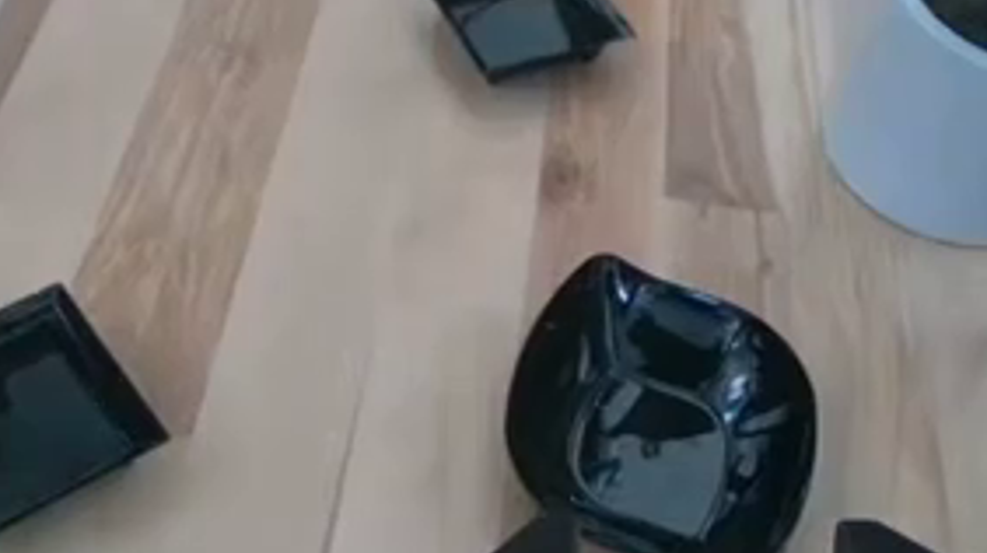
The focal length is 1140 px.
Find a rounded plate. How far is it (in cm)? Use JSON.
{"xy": [670, 421], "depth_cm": 31.6}
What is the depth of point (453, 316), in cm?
34.9
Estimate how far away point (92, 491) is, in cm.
29.9
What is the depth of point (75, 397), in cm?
30.5
